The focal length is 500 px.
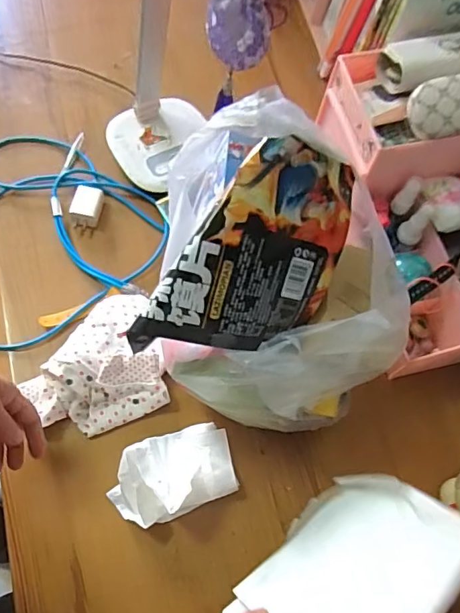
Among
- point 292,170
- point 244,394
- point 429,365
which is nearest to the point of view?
point 292,170

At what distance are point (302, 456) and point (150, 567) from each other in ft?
0.71

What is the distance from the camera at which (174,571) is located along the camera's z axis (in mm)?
501

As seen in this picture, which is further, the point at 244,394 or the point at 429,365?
the point at 429,365

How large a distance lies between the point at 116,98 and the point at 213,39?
0.35 metres

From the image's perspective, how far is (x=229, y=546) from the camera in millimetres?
527

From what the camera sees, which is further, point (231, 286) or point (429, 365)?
point (429, 365)

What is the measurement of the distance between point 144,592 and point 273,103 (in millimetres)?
479

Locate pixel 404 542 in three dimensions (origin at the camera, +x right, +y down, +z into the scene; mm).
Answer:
(133, 181, 366)

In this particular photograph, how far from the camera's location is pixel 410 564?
1.154 ft

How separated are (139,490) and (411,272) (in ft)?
1.33

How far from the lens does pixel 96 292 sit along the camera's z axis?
2.148 feet

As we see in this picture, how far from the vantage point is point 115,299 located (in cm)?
62.3

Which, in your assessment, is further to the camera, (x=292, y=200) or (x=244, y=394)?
(x=244, y=394)

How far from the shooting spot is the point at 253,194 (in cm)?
43.7

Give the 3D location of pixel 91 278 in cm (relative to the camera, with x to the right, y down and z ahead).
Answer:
(-18.6, -3.4, 66.1)

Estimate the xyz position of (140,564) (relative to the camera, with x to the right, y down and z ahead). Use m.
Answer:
(-0.099, 0.286, 0.503)

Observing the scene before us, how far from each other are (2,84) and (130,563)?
2.411 feet

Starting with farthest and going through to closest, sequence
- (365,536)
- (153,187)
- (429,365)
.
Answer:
(153,187) > (429,365) > (365,536)

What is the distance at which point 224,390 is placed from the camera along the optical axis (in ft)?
1.64

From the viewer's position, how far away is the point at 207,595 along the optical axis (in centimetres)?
49.0

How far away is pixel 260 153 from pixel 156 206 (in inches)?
11.81

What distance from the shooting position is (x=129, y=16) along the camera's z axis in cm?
84.0
